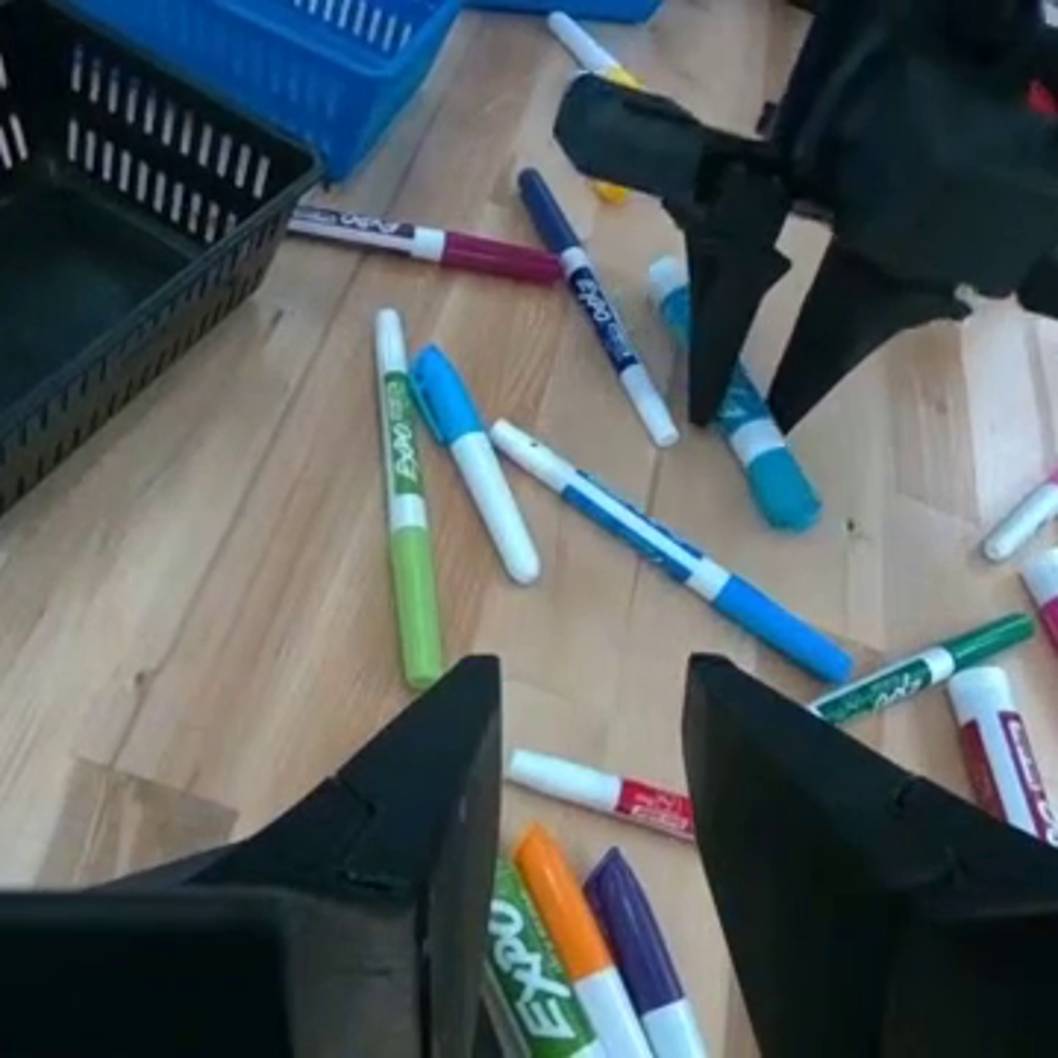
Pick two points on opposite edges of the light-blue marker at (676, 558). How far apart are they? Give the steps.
Actual size ≈ 13.6 cm
Endpoints: (491, 434), (847, 673)
Apparent size = √((847 - 491)² + (673 - 434)²) = 429 px
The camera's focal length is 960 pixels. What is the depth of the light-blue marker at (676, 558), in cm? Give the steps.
Distance = focal length · actual size / apparent size = 960 · 13.6 / 429 = 30.4 cm
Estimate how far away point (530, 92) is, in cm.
43.7
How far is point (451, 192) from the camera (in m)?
0.382
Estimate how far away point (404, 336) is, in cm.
33.0
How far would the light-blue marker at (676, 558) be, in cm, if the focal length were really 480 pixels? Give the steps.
Distance = focal length · actual size / apparent size = 480 · 13.6 / 429 = 15.2 cm
